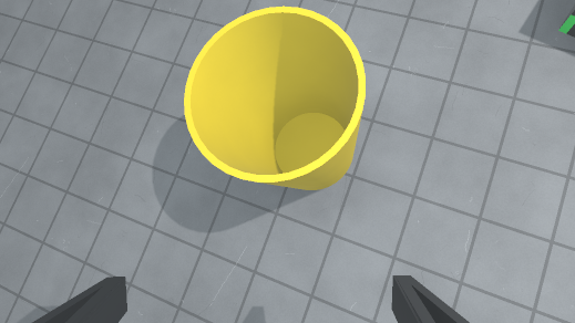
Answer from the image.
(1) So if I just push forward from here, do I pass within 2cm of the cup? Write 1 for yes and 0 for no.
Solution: 0
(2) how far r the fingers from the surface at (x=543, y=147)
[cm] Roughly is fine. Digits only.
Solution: 21
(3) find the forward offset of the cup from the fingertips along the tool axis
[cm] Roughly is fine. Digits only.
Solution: 14
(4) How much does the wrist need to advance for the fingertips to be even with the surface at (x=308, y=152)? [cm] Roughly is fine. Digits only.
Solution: 15
